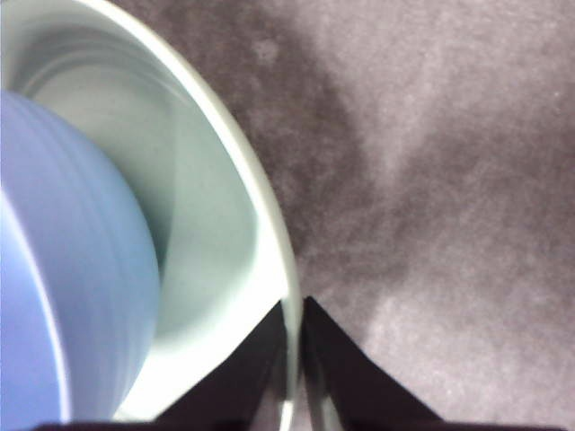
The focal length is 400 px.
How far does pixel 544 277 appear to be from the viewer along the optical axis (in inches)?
4.22

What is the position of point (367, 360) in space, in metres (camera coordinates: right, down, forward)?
(0.015, 0.030, 0.084)

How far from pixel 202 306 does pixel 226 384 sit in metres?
0.075

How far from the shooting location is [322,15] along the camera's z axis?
11.9 centimetres

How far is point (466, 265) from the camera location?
4.53 inches

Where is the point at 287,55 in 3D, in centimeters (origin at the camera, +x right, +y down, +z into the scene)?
(-0.2, -4.9, 12.6)

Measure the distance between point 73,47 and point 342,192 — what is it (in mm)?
105

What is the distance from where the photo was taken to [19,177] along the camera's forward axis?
0.269 feet

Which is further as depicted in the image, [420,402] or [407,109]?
[407,109]

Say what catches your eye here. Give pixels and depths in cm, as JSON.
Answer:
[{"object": "blue bowl", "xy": [54, 270], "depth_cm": 8.2}, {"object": "desk", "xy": [449, 180], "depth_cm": 11.3}, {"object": "green plate", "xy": [216, 198], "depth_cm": 13.6}]

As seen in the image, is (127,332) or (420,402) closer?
(420,402)

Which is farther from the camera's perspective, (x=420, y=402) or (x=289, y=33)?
(x=289, y=33)

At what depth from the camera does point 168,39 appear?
0.144 meters

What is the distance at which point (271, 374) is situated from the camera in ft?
0.277

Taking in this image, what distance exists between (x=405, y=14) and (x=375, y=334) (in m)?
0.095

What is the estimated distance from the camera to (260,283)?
136 mm

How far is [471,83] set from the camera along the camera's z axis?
106mm

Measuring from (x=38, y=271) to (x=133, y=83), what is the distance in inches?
3.25
